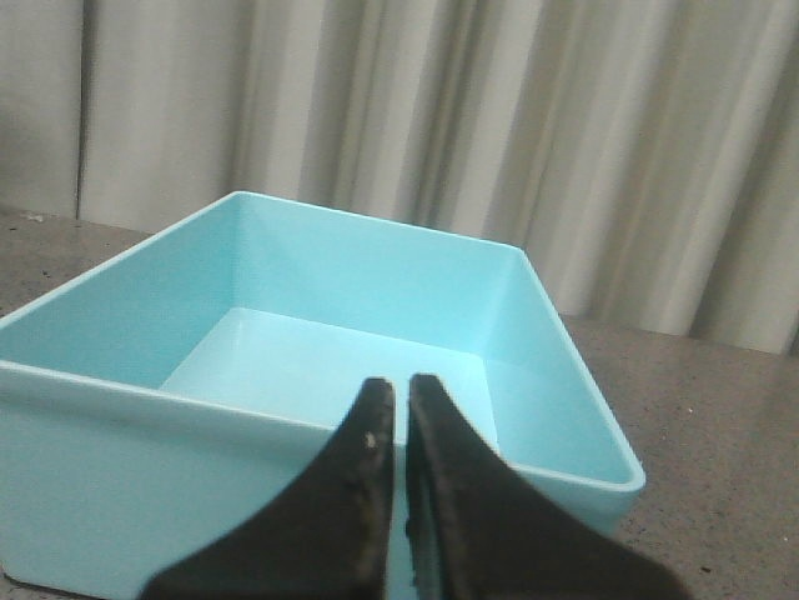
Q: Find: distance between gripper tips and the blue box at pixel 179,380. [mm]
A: 321
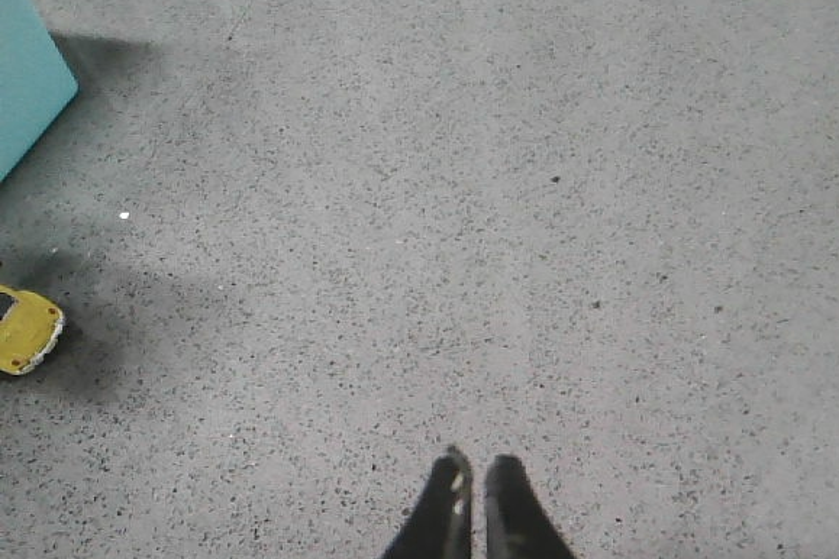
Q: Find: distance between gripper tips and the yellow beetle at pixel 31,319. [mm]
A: 354
